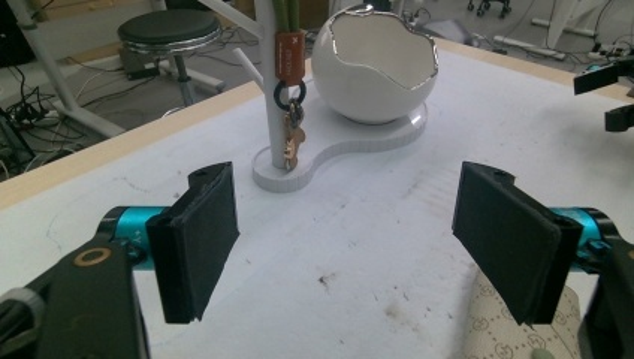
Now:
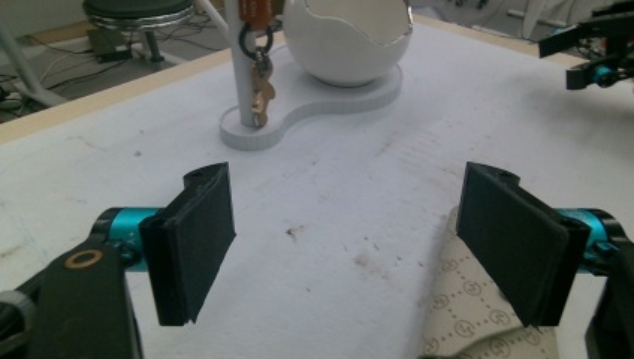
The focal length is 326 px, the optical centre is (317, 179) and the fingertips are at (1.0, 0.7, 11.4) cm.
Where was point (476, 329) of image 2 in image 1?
out of view
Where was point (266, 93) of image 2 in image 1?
[297, 138]
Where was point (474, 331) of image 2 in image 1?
out of view
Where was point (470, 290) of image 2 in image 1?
[502, 354]
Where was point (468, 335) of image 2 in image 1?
out of view
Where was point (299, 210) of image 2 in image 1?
[330, 256]
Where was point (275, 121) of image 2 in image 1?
[305, 164]
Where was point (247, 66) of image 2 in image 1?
[281, 116]
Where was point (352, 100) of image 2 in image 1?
[378, 139]
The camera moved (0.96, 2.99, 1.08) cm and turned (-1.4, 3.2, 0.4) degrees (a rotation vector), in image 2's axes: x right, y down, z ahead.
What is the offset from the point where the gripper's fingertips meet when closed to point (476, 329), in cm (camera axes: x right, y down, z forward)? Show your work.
In image 1: out of view, so can't triangulate
Depth by eye ~ 15.0 cm
Right of the camera = (x - centre x) * depth / focal length = (476 - 317) * 15.0 / 326 = 7.3 cm
Down from the camera = (y - centre y) * depth / focal length = (329 - 179) * 15.0 / 326 = 6.9 cm
From the fingertips = (right, down, depth) - fingertips = (7.3, 6.9, 15.0) - (1.0, 0.7, 11.4) = (6.3, 6.2, 3.6) cm
Would the fingertips close on that exact spot? no
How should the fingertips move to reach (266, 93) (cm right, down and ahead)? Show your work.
In image 1: (297, 138)
Lens distortion: small
Corrected for the turn = (297, 138) rotated by (1.4, -3.2, -0.4) degrees = (278, 130)
Parallax in y = 130 - 93 = 37 px
Pixels from centre = 130 - 179 = -49 px
Depth = (focal length * move down - pixels from centre * move ahead) / parallax = (326 * 2.99 - (-49) * 1.08) / 37 = (974.74 - (-52.92)) / 37 = 1027.66 / 37 = 27.8 cm
Right of the camera = (x - centre x) * depth / focal length = (266 - 317) * 27.8 / 326 = -4.3 cm
Down from the camera = (y - centre y) * depth / focal length = (93 - 179) * 27.8 / 326 = -7.3 cm
From the fingertips = (right, down, depth) - fingertips = (-4.3, -7.3, 27.8) - (1.0, 0.7, 11.4) = (-5.3, -8.0, 16.4) cm
Would the fingertips close on that exact spot? no
